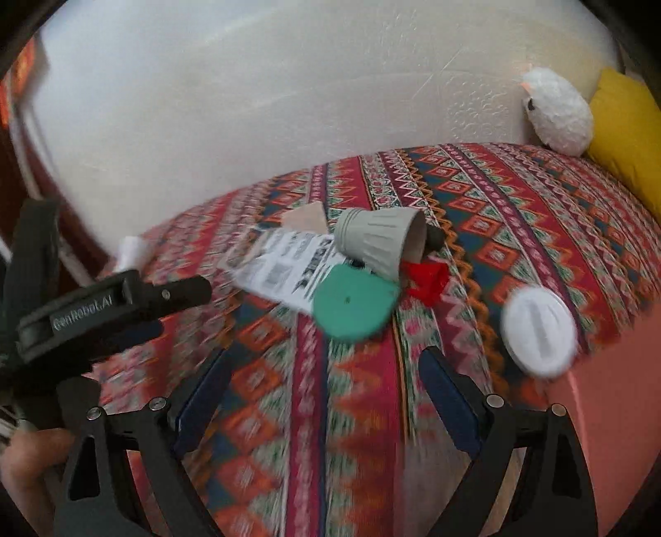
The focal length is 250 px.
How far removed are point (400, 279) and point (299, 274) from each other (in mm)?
88

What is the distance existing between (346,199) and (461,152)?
224mm

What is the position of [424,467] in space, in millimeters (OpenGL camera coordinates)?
(59, -109, -112)

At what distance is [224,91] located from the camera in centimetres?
34.0

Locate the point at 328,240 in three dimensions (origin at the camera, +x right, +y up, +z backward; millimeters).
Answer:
(4, 39, -240)

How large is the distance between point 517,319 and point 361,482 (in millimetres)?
143

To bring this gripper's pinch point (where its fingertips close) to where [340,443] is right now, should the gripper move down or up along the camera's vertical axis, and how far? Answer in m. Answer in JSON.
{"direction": "down", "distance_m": 0.066}

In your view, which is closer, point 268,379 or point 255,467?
point 255,467

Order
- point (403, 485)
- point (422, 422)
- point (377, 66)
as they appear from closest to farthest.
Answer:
point (403, 485), point (422, 422), point (377, 66)

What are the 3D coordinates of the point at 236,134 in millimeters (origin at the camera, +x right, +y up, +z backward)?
(-169, 281, -407)

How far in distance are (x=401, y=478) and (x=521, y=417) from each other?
0.299 ft

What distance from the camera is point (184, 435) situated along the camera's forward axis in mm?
61

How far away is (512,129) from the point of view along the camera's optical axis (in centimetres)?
34.5

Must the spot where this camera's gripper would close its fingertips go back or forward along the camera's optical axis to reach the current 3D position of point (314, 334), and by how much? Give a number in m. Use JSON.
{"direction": "forward", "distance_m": 0.065}

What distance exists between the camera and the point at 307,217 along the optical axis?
286 mm

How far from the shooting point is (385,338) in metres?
0.177

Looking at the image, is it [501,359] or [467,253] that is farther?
[467,253]

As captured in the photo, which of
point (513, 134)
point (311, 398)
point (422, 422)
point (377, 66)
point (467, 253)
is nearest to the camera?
point (422, 422)

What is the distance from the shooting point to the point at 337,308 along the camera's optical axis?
19.1 cm

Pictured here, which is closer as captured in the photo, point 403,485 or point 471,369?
point 403,485

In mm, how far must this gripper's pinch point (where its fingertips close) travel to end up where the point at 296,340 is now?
70

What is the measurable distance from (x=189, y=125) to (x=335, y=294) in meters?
0.459

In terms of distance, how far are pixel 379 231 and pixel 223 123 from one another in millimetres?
410

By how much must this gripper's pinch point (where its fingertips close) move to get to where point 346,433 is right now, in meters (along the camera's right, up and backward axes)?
(0.013, -0.060, -0.011)

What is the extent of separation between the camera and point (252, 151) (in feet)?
1.431

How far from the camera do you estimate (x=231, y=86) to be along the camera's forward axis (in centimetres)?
33.4

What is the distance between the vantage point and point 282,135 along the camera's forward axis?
0.412m
